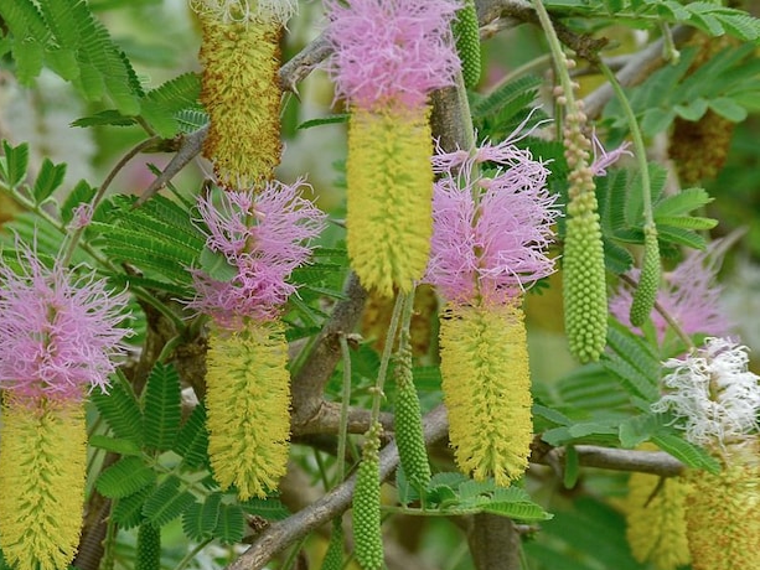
The range from the camera to the pink fluffy flower near <490, 223> is 428 millimetres.
The range from the camera to the hanging flower spike near <490, 298> is 422 millimetres.
The range from the camera to the green leaflet near <161, 408> is 490 millimetres.
The range from the camera to the surface at <650, 499> is 576 millimetres.
The range from the camera to the surface at <239, 382> is 437 millimetres.
